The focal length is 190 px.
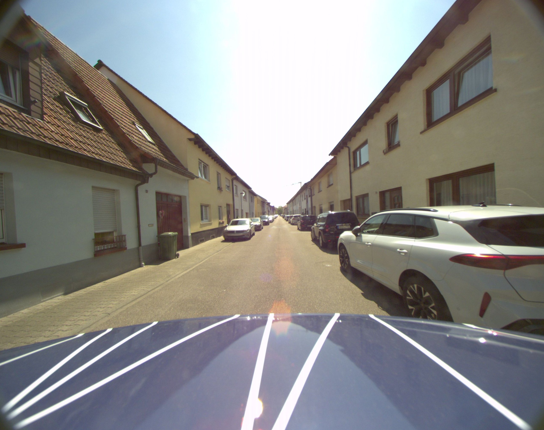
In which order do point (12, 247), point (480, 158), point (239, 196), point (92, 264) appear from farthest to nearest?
point (239, 196) > point (92, 264) > point (480, 158) > point (12, 247)

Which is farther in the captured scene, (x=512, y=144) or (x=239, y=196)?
(x=239, y=196)

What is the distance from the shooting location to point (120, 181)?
579cm

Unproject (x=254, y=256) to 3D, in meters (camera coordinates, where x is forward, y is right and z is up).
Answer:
(8.06, -0.74, -1.74)

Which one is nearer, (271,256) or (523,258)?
(523,258)

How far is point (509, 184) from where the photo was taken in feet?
13.1

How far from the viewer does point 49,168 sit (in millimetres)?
4232

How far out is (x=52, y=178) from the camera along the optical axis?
430 cm

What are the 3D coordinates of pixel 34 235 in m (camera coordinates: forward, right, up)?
(3.93, -4.82, -0.42)

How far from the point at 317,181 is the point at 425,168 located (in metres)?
16.6

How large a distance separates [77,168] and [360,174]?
11898mm

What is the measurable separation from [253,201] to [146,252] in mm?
30709

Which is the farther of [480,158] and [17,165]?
[480,158]

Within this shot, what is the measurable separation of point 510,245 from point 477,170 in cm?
403

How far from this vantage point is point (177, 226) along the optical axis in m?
9.94

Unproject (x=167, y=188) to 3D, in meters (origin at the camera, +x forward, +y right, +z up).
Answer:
(8.68, -4.68, 1.19)

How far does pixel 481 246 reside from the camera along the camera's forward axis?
6.42 ft

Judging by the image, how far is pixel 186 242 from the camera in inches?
407

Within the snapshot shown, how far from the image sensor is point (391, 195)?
848cm

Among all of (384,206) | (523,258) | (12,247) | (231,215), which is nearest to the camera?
(523,258)

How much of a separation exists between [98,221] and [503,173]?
992 cm

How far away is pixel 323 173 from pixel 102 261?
17.2m

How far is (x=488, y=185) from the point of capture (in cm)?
489
